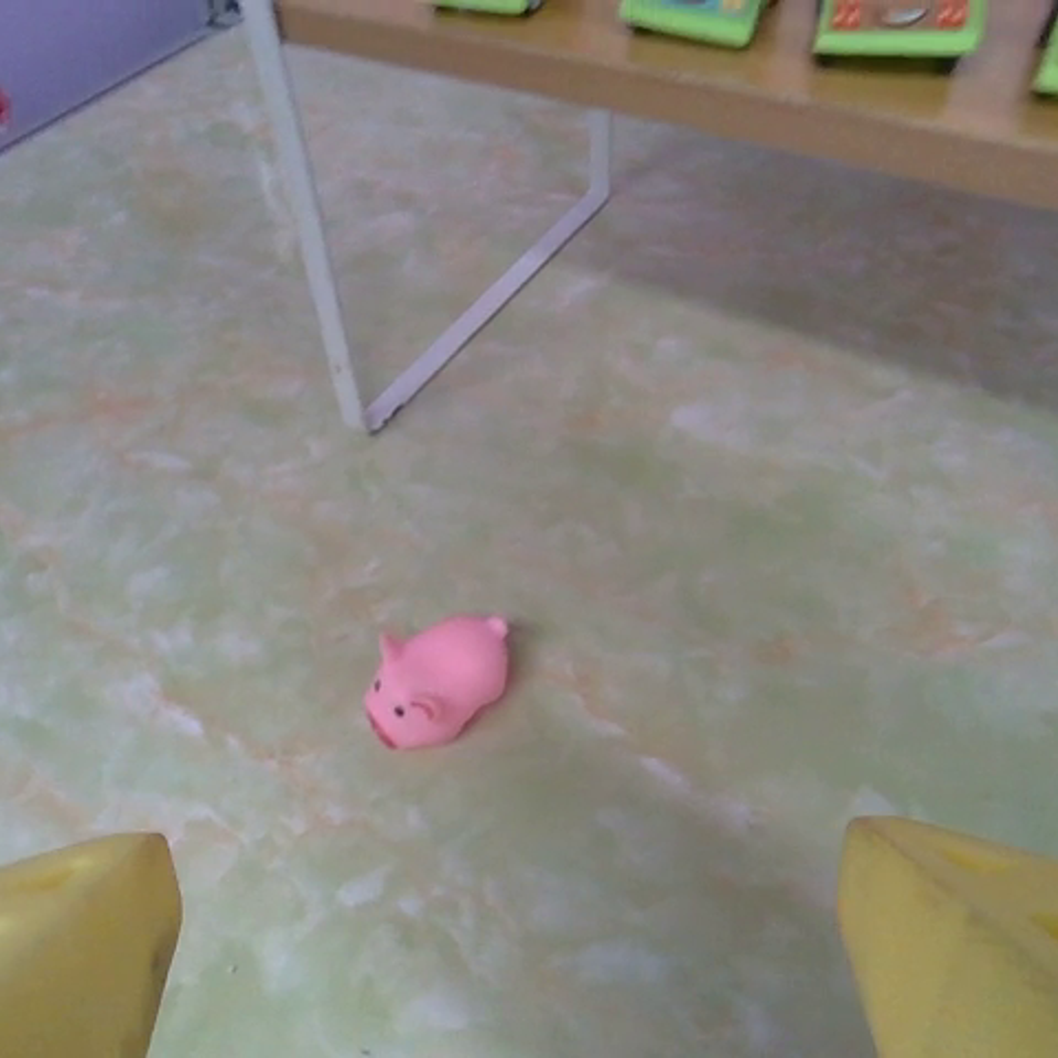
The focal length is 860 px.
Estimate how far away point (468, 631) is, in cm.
26.2
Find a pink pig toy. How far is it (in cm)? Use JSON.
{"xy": [444, 673], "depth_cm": 25.5}
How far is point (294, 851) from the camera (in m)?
0.248
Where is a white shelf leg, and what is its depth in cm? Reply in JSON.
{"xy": [267, 49], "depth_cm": 23.8}
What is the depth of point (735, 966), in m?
0.220
